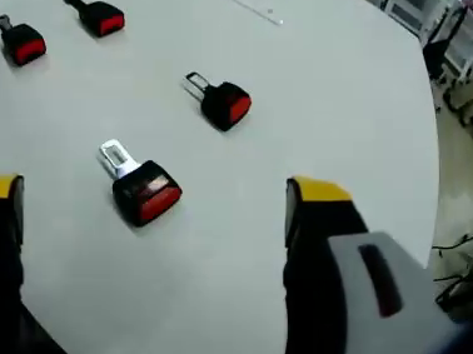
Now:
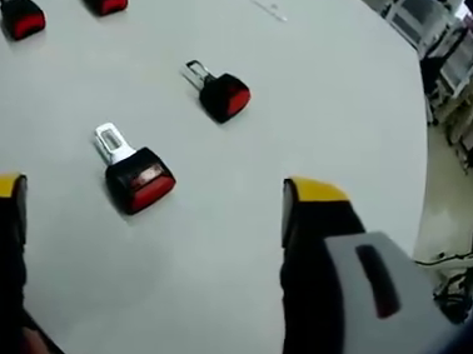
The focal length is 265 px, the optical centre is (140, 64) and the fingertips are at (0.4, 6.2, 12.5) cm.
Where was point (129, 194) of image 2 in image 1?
[137, 206]
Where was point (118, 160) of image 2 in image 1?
[124, 174]
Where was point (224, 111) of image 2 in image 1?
[226, 119]
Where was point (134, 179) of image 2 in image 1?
[141, 191]
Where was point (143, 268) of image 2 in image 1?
[153, 278]
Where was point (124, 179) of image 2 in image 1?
[131, 192]
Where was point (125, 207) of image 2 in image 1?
[133, 219]
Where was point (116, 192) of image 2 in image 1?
[124, 205]
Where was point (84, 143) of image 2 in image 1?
[90, 160]
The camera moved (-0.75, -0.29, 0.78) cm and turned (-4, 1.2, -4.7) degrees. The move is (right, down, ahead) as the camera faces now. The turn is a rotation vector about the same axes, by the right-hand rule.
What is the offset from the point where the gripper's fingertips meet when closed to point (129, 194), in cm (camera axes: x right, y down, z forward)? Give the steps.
In image 1: (137, 206)
Lens distortion: too large to triangulate
Depth ≈ 19.5 cm
Right of the camera ≈ -0.9 cm
Down from the camera ≈ 10.5 cm
From the fingertips = (right, down, depth) − fingertips = (-0.9, 10.5, 19.5) − (0.4, 6.2, 12.5) = (-1.3, 4.3, 7.0) cm
Is that point where the fingertips would close? no
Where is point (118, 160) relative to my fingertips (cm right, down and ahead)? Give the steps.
In image 1: (124, 174)
Lens distortion: small
Without the rotation = (124, 174) rotated by (4, -1.2, 4.7) degrees = (111, 151)
Parallax in y = 151 − 160 = -9 px, too small to triangulate
Depth ≈ 23.4 cm
Right of the camera ≈ -2.1 cm
Down from the camera ≈ 9.0 cm
From the fingertips = (right, down, depth) − fingertips = (-2.1, 9.0, 23.4) − (0.4, 6.2, 12.5) = (-2.5, 2.8, 10.9) cm
Is that point where the fingertips would close? no
